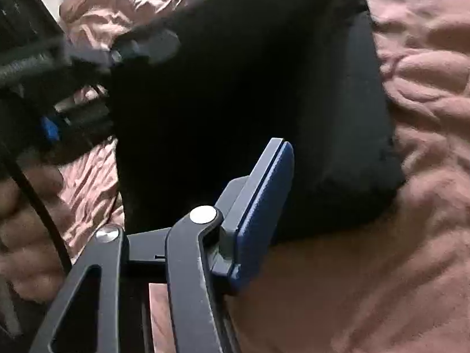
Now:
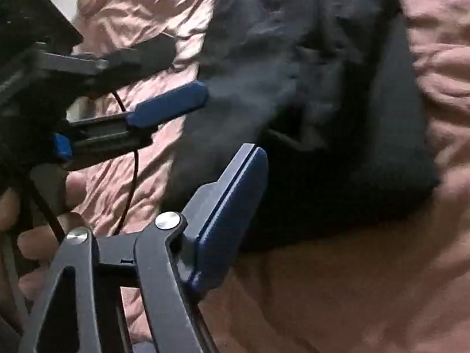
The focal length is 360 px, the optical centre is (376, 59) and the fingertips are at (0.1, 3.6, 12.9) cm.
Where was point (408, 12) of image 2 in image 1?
[375, 17]
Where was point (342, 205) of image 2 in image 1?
[307, 210]
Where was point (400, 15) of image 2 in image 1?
[368, 20]
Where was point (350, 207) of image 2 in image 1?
[315, 213]
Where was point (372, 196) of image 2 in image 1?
[337, 200]
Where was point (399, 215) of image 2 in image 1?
[364, 221]
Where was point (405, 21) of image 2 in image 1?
[372, 26]
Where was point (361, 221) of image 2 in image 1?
[327, 227]
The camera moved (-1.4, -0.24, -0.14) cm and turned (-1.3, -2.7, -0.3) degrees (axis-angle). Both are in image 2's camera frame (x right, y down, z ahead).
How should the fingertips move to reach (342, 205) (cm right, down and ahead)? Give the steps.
Same point in image 1: (307, 210)
Lens distortion: too large to triangulate
Estimated depth ≈ 23.9 cm
Right of the camera ≈ -2.4 cm
Down from the camera ≈ 10.3 cm
Offset = (right, down, depth) - fingertips = (-2.4, 10.3, 23.9) - (0.1, 3.6, 12.9) = (-2.5, 6.7, 11.0) cm
Between the fingers? no
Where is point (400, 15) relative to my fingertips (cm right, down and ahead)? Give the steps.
Same point in image 1: (368, 20)
Lens distortion: small
With the camera's turn undone = (368, 20) rotated by (1.3, 2.7, 0.3) degrees = (385, 12)
Parallax in x = 385 - 400 = -15 px
Pixels from centre = 385 - 376 = 9 px
Depth = (focal length * move right - pixels from centre * move ahead) / parallax = (360 * (-1.4) - 9 * (-0.14)) / (-15) = (-504 - (-1.26)) / (-15) = -502.74 / (-15) = 33.5 cm
Right of the camera = (x - centre x) * depth / focal length = (400 - 376) * 33.5 / 360 = 2.2 cm
Down from the camera = (y - centre y) * depth / focal length = (15 - 59) * 33.5 / 360 = -4.1 cm
Offset = (right, down, depth) - fingertips = (2.2, -4.1, 33.5) - (0.1, 3.6, 12.9) = (2.1, -7.7, 20.6) cm
Between the fingers? no
